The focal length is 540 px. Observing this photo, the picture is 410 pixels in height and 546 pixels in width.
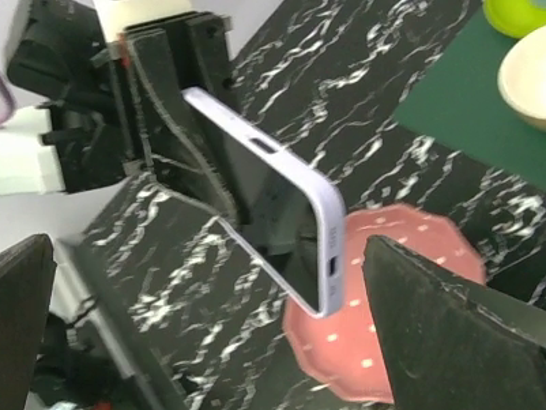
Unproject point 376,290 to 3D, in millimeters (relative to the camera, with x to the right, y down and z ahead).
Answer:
(26, 22, 141)

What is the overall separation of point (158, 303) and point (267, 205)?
1.572 ft

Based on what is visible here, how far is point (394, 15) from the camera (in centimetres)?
73.5

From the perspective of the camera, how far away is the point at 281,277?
10.93 inches

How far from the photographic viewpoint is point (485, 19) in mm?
650

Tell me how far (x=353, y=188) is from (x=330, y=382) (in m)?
0.222

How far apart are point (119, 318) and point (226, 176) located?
0.503 meters

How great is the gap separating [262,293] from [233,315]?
4.3 cm

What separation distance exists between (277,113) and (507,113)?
11.89 inches

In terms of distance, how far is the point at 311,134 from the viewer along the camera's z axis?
70.6 centimetres

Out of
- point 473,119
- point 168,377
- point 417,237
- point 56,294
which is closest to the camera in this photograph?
point 417,237

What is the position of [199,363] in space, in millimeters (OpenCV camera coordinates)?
(-86, 183, 623)

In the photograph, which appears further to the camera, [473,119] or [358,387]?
[473,119]

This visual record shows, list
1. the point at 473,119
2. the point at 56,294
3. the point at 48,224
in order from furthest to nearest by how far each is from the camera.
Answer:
the point at 48,224
the point at 56,294
the point at 473,119

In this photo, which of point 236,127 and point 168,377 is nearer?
point 236,127

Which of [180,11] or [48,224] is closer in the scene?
[180,11]

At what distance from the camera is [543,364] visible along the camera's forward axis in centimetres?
7.3

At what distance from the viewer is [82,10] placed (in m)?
0.355

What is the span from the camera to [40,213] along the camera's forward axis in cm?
85.7

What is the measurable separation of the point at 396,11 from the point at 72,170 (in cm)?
52.4

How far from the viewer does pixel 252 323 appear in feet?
2.012

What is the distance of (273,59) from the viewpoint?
2.700ft

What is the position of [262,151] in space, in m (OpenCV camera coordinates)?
(-0.005, -0.024, 0.245)
